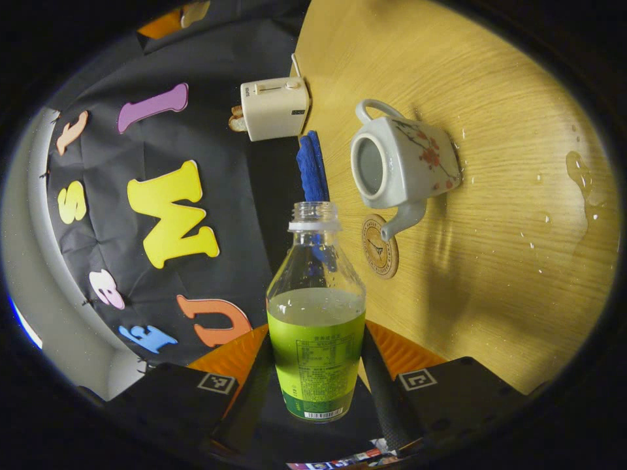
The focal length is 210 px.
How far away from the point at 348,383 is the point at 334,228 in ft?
0.361

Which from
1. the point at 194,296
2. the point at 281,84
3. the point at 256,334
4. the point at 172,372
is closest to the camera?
the point at 172,372

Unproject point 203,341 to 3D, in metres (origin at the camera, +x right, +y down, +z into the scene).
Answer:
(-0.433, 0.470, 0.638)

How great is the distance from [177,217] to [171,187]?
4.30 inches

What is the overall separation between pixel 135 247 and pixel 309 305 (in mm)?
754

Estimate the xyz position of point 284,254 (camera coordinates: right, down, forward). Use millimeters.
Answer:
(-87, 65, 616)

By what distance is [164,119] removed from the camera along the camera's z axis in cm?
43.8

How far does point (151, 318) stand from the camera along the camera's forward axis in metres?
0.608

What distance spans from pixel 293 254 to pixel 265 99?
15.21 inches

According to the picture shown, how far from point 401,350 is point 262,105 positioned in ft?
1.474

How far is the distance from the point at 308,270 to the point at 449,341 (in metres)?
0.171

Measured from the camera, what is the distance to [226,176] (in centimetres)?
54.5

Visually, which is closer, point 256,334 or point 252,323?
point 256,334

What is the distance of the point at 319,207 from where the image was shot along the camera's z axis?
0.100 m

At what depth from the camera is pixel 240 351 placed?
9.0cm

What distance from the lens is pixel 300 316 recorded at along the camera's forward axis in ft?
0.304

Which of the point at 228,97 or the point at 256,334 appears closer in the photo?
the point at 256,334

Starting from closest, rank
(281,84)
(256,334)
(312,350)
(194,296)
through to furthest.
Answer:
(312,350)
(256,334)
(281,84)
(194,296)

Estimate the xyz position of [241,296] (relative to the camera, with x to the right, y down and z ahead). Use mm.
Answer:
(-237, 226, 629)

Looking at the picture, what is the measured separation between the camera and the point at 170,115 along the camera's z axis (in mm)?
441

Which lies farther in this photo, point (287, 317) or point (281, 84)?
point (281, 84)

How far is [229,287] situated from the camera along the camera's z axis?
2.026ft

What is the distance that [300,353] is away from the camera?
0.300 ft
